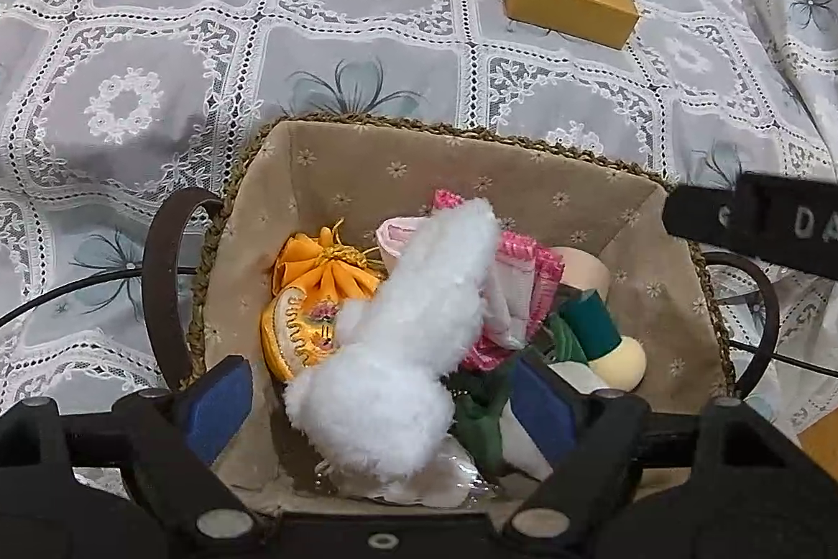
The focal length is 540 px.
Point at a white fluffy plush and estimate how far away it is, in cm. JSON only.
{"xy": [374, 406], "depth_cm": 16.6}
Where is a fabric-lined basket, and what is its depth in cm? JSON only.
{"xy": [310, 172], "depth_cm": 25.2}
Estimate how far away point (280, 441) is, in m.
0.208
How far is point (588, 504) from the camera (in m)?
0.061
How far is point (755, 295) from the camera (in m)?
0.344
